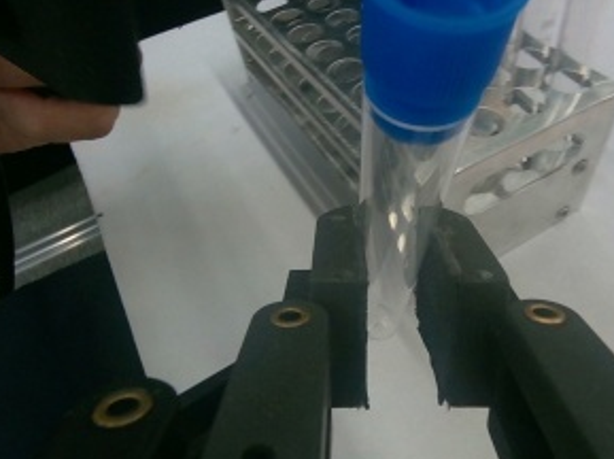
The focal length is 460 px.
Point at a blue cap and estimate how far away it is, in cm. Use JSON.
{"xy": [436, 37], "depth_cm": 4.9}
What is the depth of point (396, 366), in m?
0.20
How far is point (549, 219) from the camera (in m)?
0.23
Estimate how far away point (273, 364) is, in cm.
6.3
